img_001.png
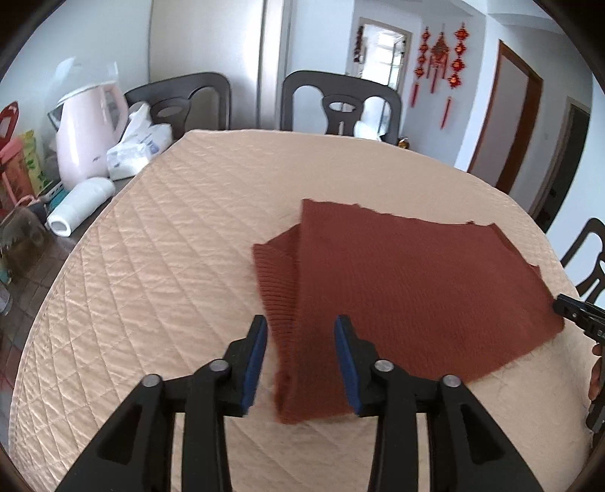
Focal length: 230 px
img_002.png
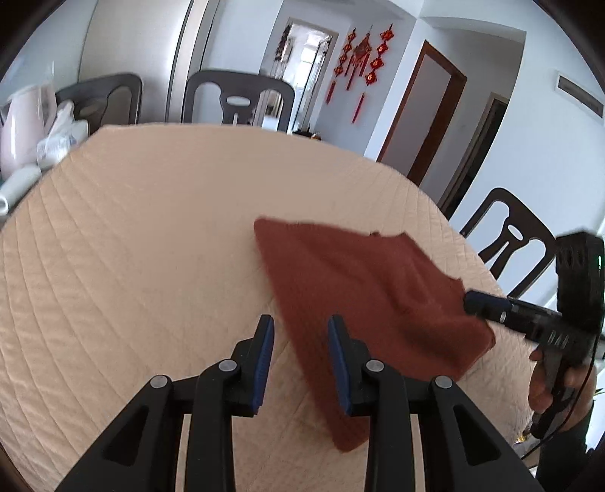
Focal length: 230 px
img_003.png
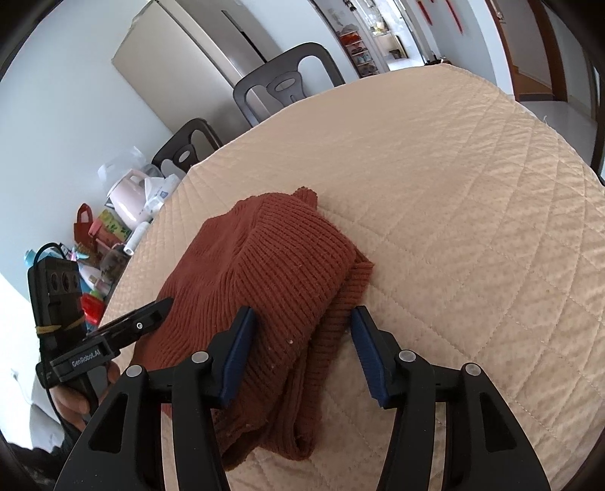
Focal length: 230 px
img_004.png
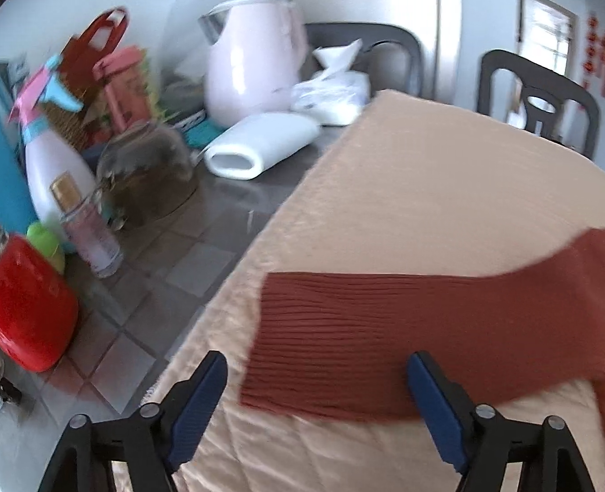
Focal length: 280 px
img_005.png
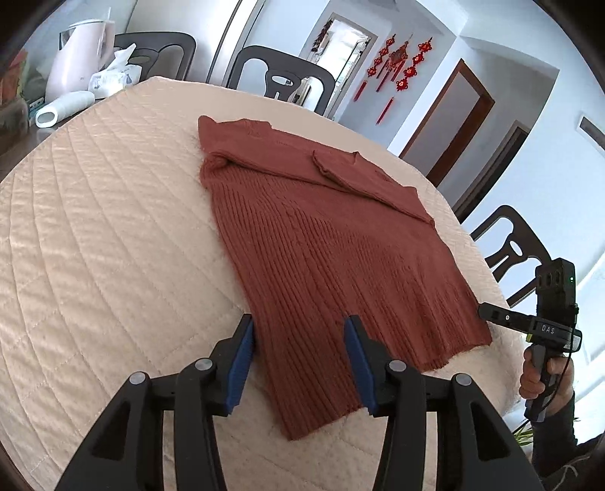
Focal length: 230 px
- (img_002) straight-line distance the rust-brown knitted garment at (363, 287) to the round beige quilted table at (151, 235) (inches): 8.3
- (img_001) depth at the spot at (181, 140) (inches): 17.0
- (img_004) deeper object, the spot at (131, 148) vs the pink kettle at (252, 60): pink kettle at (252, 60)
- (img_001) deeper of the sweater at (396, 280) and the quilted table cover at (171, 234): quilted table cover
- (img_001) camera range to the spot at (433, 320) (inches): 6.2
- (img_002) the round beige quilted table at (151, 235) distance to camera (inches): 7.9
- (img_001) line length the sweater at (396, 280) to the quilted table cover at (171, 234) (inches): 8.7
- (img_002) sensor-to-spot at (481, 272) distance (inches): 14.0
